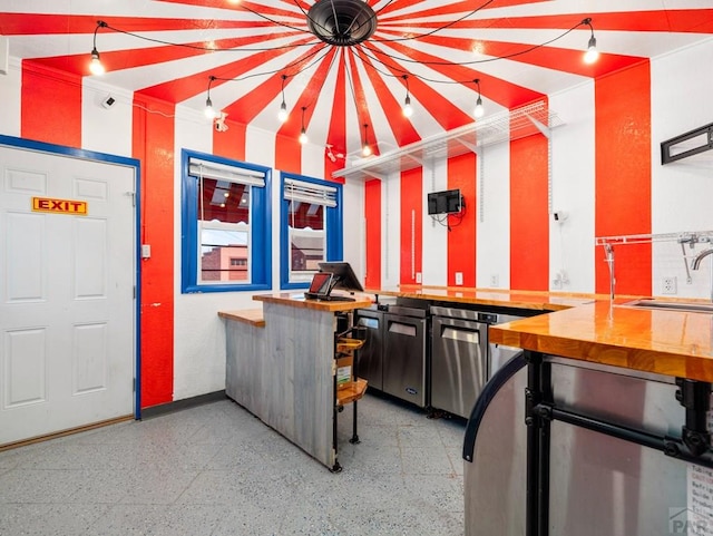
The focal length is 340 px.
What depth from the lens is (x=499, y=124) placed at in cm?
307

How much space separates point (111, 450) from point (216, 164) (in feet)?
8.71

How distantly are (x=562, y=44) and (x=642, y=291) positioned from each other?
1.90 metres

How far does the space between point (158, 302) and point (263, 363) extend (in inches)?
46.8

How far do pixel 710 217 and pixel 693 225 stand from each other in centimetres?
9

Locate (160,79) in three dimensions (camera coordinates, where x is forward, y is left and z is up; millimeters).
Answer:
(2887, 1640, 1580)

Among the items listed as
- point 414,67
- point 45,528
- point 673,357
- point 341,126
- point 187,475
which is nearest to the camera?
point 673,357

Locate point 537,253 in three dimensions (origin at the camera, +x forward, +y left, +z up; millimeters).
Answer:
(3240, -1705, 136)

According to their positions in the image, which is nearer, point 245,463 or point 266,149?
point 245,463

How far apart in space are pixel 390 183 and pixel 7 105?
368 cm

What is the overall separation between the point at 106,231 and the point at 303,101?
6.88 feet

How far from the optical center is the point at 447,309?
2.91 metres

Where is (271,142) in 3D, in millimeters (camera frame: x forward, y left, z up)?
(3967, 983, 1451)

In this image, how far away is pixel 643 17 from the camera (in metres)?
2.14

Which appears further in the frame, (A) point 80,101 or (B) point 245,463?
(A) point 80,101

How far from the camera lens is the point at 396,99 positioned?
10.5 feet

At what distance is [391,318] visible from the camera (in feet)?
11.0

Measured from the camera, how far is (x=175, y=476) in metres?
2.21

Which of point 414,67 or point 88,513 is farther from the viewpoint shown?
point 414,67

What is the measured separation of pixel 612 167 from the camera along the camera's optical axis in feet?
9.17

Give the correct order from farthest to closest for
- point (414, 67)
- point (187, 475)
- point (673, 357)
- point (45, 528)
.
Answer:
point (414, 67) → point (187, 475) → point (45, 528) → point (673, 357)

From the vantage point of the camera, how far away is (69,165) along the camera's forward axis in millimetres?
2789

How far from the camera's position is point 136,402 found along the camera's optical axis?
3.05 metres
